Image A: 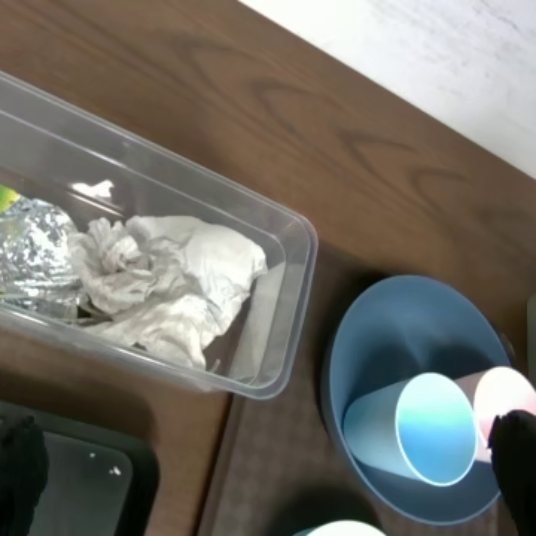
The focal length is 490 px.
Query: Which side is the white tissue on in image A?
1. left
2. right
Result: 1.
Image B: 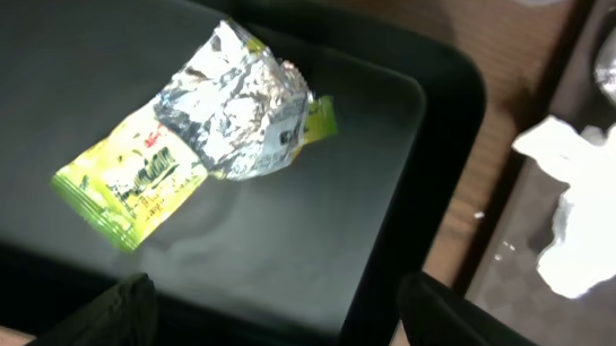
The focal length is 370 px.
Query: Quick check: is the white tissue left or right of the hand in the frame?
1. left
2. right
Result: 2.
